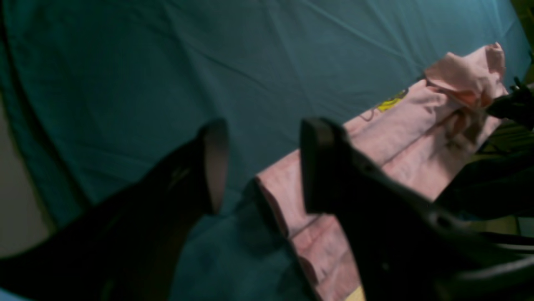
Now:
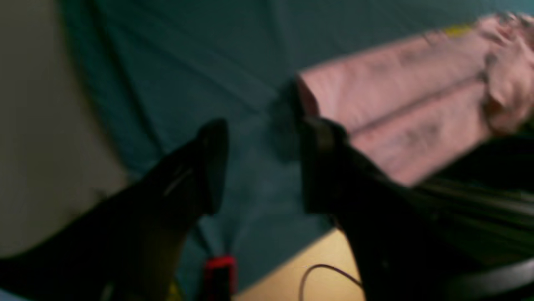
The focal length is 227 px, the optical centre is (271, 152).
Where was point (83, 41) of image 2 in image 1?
[64, 193]
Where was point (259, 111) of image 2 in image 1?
[226, 215]
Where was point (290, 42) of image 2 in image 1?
[246, 150]
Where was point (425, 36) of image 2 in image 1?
[365, 115]
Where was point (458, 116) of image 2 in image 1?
[414, 172]
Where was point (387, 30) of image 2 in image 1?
[330, 119]
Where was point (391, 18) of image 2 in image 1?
[331, 108]
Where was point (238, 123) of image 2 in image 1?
[208, 231]
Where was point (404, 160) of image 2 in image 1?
hidden
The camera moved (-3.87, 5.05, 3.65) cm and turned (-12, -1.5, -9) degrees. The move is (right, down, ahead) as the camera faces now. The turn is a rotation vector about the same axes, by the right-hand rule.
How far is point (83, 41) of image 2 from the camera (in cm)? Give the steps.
Same point in image 1: (64, 193)
Lens distortion: small
With the camera's turn undone = (64, 193) rotated by (12, 1.5, 9) degrees = (75, 113)
Shift in y = 113 − 41 = 72 px
Pixels from centre = 113 − 152 = -39 px
Depth = (focal length × move down − pixels from centre × move ahead) / shift = (227 × 5.05 − (-39) × 3.65) / 72 = (1146.35 − (-142.35)) / 72 = 1288.7 / 72 = 17.9 cm
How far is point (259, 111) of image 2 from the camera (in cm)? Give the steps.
Same point in image 1: (226, 215)
Lens distortion: small
With the camera's turn undone = (226, 215) rotated by (12, 1.5, 9) degrees = (228, 159)
Shift in y = 159 − 111 = 48 px
Pixels from centre = 159 − 152 = 7 px
Depth = (focal length × move down − pixels from centre × move ahead) / shift = (227 × 5.05 − 7 × 3.65) / 48 = (1146.35 − 25.55) / 48 = 1120.8 / 48 = 23.3 cm
